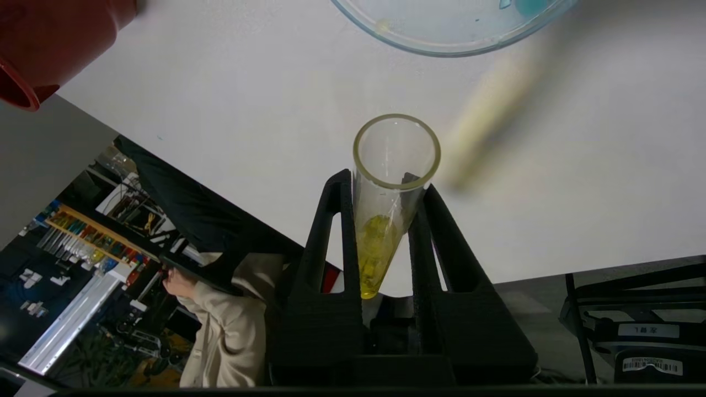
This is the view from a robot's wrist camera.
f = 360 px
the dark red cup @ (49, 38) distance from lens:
7.2 inches
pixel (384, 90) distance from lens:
7.8 inches
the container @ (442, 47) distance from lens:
4.7 inches
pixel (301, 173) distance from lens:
12.6 inches
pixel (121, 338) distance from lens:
89.9 inches
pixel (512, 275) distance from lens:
11.7 inches
